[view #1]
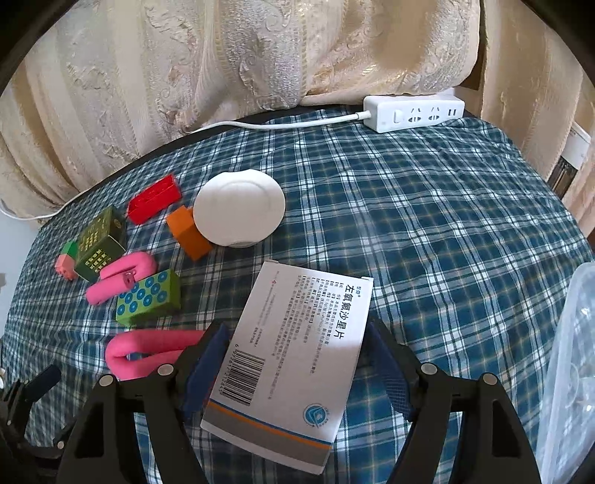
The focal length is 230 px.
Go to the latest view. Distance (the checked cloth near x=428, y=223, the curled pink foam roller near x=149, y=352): 21.0 cm
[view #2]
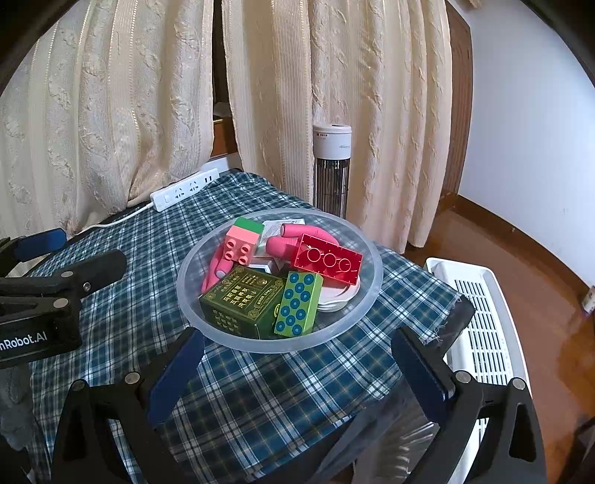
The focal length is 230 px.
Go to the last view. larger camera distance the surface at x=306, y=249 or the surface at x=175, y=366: The surface at x=306, y=249
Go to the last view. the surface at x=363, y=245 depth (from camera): 26.5 cm
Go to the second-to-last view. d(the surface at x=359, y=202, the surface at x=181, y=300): 15.5 cm
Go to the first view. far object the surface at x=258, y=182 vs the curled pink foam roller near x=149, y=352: The surface at x=258, y=182
